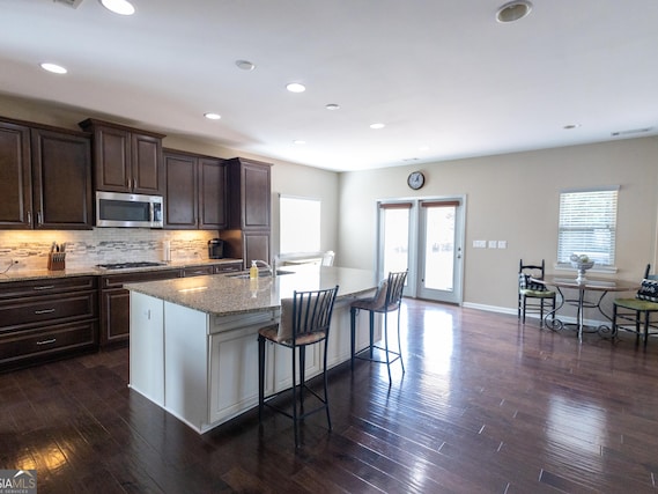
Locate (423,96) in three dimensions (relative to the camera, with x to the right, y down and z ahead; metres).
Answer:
(0.89, -1.40, 3.22)

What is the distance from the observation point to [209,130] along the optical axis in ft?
14.8

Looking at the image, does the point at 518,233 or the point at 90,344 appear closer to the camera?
the point at 90,344

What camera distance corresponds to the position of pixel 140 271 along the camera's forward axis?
3974 mm

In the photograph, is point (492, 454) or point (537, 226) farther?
point (537, 226)

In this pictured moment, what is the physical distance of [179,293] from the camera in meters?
2.60

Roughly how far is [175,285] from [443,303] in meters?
4.90

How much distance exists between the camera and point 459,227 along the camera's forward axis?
618cm

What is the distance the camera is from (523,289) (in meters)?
5.05

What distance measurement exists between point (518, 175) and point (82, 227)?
605cm

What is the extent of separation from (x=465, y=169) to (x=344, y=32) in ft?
14.7

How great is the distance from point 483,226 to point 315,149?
313 centimetres

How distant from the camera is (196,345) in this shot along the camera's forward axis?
2361 mm

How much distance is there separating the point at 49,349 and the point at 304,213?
4528mm

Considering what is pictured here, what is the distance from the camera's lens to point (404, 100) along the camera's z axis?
130 inches

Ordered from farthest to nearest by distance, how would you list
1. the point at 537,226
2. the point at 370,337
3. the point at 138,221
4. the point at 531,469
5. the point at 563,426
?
the point at 537,226
the point at 138,221
the point at 370,337
the point at 563,426
the point at 531,469

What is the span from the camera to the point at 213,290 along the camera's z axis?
2752 millimetres

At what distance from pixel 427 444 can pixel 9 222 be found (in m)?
4.17

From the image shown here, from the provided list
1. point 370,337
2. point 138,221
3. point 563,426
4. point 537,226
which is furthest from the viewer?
point 537,226

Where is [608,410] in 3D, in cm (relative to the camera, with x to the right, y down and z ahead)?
(218, 127, 267)

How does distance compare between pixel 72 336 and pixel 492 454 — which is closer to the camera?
pixel 492 454

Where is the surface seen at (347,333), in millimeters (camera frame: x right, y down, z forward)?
(193, 892, 3559)

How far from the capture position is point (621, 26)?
80.8 inches
